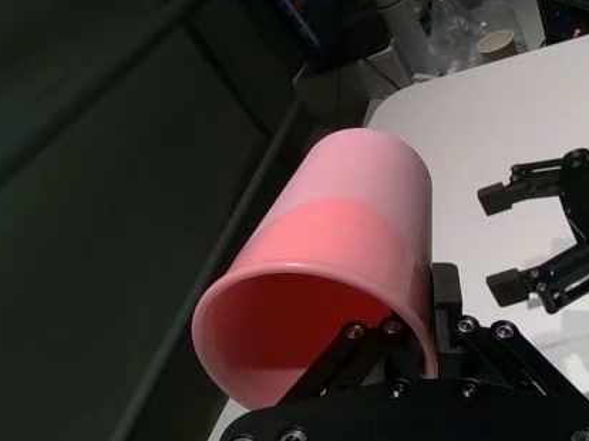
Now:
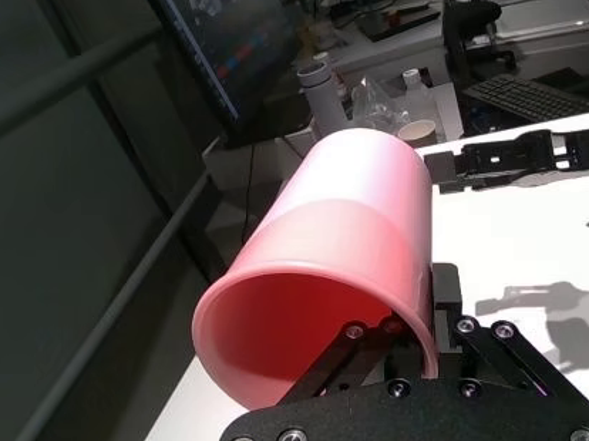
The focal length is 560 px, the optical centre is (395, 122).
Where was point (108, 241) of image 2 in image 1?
[220, 166]
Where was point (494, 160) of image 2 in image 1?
moved
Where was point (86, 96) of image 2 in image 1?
[182, 35]
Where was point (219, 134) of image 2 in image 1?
[306, 60]
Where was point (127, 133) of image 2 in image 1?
[223, 67]
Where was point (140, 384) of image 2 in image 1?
hidden
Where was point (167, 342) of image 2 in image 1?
hidden
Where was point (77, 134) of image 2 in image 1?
[180, 73]
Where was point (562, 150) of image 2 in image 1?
moved
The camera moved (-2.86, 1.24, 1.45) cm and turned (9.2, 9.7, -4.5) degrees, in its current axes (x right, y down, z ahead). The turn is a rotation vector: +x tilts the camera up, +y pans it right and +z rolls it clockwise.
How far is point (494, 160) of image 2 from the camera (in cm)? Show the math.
In image 1: it moved, so can't triangulate
Depth ~ 38.6 cm
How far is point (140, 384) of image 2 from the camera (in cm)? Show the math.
In image 1: hidden, so can't triangulate
Depth ~ 117.5 cm
